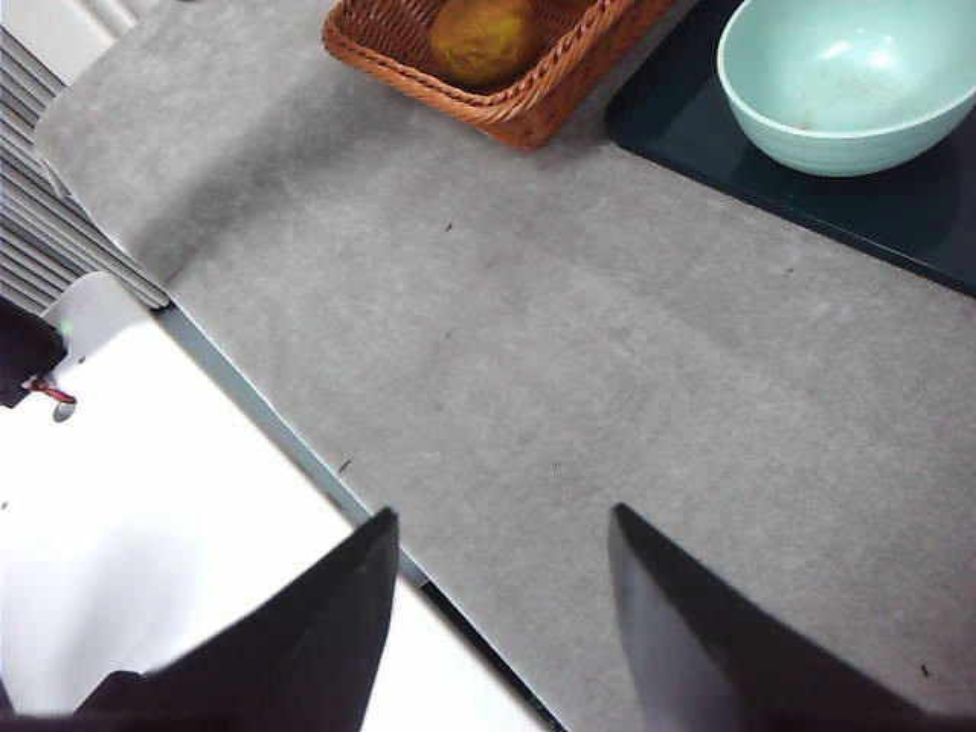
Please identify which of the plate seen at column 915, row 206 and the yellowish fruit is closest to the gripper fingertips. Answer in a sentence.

Pretty sure it's the plate.

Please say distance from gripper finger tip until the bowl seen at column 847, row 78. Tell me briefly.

About 354 mm.

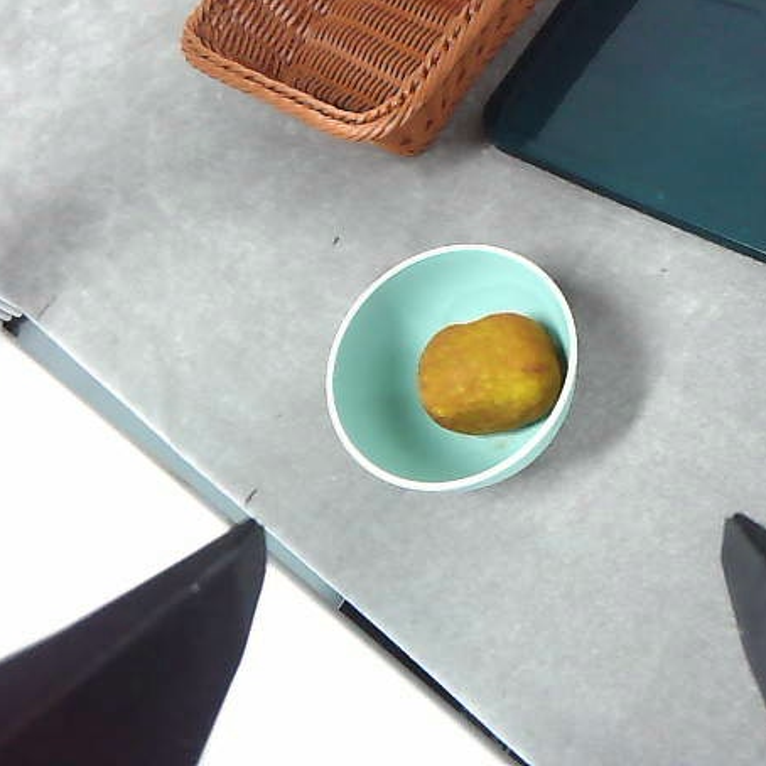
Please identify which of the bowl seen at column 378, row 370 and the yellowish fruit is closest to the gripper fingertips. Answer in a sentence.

Pretty sure it's the yellowish fruit.

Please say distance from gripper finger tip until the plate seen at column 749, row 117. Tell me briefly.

About 352 mm.

